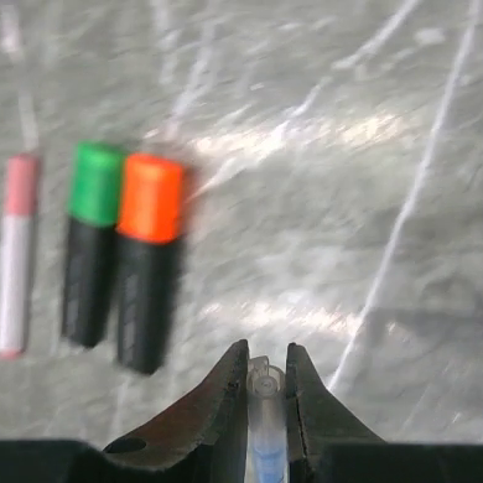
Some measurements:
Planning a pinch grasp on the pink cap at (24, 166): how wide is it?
The physical width of the pink cap at (24, 166) comes out to 1.5 centimetres.

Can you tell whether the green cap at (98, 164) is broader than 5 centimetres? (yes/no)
No.

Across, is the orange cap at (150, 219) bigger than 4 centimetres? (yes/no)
No.

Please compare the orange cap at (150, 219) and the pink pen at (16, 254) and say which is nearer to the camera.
Of the orange cap at (150, 219) and the pink pen at (16, 254), nearest the camera position is the orange cap.

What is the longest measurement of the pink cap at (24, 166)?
Measured end to end, the pink cap at (24, 166) is approximately 3.2 centimetres.

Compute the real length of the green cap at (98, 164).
The overall length of the green cap at (98, 164) works out to 3.6 centimetres.

